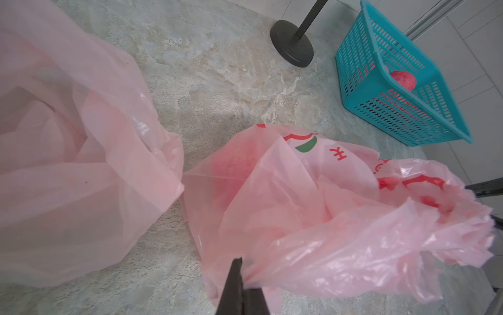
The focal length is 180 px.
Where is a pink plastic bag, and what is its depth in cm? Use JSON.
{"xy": [58, 229], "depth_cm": 14.4}
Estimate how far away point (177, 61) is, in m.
0.253
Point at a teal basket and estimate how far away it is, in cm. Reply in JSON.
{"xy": [420, 116], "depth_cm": 38.2}
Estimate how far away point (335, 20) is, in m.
0.484
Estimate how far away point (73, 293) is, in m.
0.137
